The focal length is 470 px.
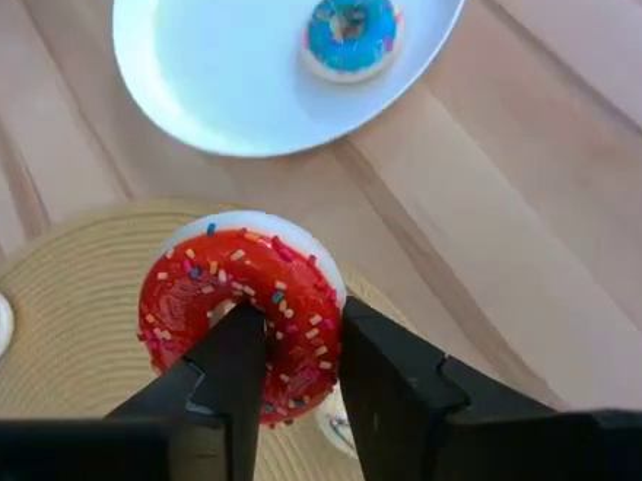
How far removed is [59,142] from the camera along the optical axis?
0.290 metres

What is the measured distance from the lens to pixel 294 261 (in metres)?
0.094

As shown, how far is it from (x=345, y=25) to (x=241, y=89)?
6.5 cm

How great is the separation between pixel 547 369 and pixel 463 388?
0.545ft

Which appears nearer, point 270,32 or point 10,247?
point 270,32

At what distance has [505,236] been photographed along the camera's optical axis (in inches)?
8.76

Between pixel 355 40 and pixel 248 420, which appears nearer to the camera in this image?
pixel 248 420

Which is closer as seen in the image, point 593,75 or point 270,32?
point 593,75

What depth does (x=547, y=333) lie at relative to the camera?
213 millimetres

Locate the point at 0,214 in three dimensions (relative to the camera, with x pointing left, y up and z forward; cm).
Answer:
(21.5, 1.7, 29.3)

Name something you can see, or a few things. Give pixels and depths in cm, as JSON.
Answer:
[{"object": "red sprinkled donut", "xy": [298, 311], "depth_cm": 9.4}]

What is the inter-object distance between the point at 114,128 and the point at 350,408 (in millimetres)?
251

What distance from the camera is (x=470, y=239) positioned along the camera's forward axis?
22.6cm

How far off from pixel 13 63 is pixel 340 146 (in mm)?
247

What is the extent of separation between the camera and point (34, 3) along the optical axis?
1.026 ft

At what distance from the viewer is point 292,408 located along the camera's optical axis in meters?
0.102

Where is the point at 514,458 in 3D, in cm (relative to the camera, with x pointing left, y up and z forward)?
(-1.8, -2.1, 4.7)

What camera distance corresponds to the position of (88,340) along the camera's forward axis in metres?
0.263
